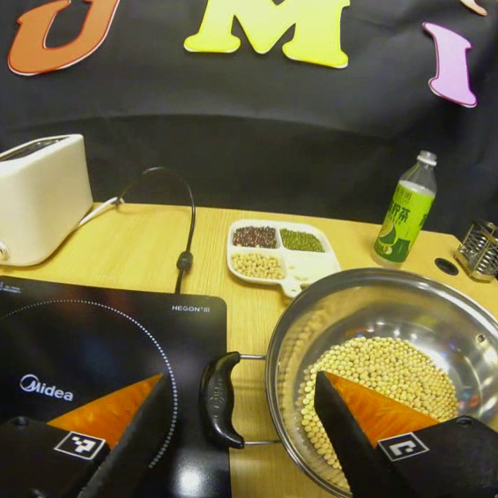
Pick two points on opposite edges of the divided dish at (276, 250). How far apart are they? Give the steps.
True size ≈ 15.0 cm
Edges: (226, 250), (340, 267)
Size in pixels = sqrt((340 - 226)^2 + (267 - 250)^2) = 115 px
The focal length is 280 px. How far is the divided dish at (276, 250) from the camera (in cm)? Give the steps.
Distance from the camera = focal length * true size / size in pixels = 280 * 15.0 / 115 = 36.5 cm
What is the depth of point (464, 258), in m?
0.385
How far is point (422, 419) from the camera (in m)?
0.082
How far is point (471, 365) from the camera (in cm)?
19.7
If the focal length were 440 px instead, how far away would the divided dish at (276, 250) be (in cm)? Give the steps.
Distance from the camera = focal length * true size / size in pixels = 440 * 15.0 / 115 = 57.4 cm
